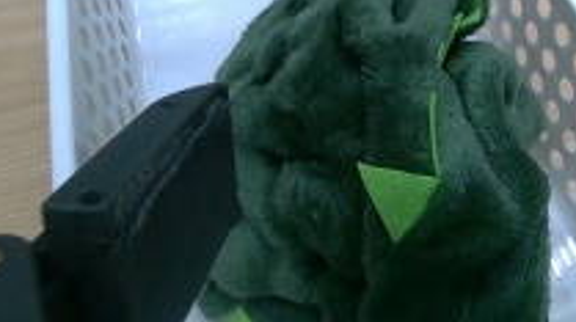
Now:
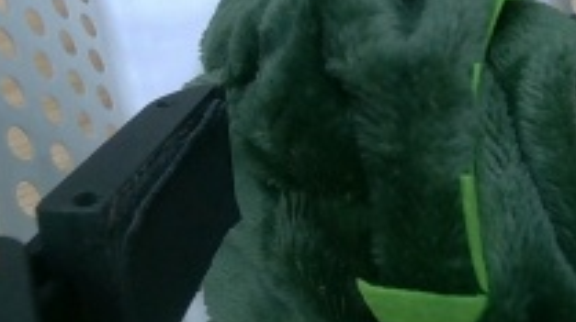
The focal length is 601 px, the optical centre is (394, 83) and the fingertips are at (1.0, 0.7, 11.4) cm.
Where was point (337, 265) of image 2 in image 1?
[329, 200]
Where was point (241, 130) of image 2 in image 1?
[265, 104]
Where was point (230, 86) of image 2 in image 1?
[251, 85]
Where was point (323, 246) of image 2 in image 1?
[320, 187]
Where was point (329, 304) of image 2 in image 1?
[319, 230]
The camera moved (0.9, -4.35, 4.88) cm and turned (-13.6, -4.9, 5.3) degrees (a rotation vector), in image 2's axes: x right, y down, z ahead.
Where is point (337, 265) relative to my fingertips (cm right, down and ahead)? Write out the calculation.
Same point in image 1: (329, 200)
Lens distortion: small
With the camera's turn undone = (329, 200) rotated by (13.6, 4.9, -5.3) degrees = (386, 59)
Parallax in y = 59 - 265 = -206 px
Pixels from centre = 59 - 83 = -24 px
Depth = (focal length * move down - pixels from centre * move ahead) / parallax = (601 * (-4.35) - (-24) * 4.88) / (-206) = (-2614.35 - (-117.12)) / (-206) = -2497.23 / (-206) = 12.1 cm
Right of the camera = (x - centre x) * depth / focal length = (337 - 394) * 12.1 / 601 = -1.1 cm
Down from the camera = (y - centre y) * depth / focal length = (265 - 83) * 12.1 / 601 = 3.7 cm
Offset = (right, down, depth) - fingertips = (-1.1, 3.7, 12.1) - (1.0, 0.7, 11.4) = (-2.1, 3.0, 0.7) cm
Is that point where the fingertips would close? no
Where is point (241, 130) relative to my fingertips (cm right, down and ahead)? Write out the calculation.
Same point in image 1: (265, 104)
Lens distortion: small
With the camera's turn undone = (265, 104) rotated by (13.6, 4.9, -5.3) degrees = (312, -30)
Parallax in y = -30 - 130 = -160 px
Pixels from centre = -30 - 83 = -113 px
Depth = (focal length * move down - pixels from centre * move ahead) / parallax = (601 * (-4.35) - (-113) * 4.88) / (-160) = (-2614.35 - (-551.44)) / (-160) = -2062.91 / (-160) = 12.9 cm
Right of the camera = (x - centre x) * depth / focal length = (241 - 394) * 12.9 / 601 = -3.3 cm
Down from the camera = (y - centre y) * depth / focal length = (130 - 83) * 12.9 / 601 = 1.0 cm
Offset = (right, down, depth) - fingertips = (-3.3, 1.0, 12.9) - (1.0, 0.7, 11.4) = (-4.3, 0.3, 1.5) cm
Is that point where the fingertips would close? maybe
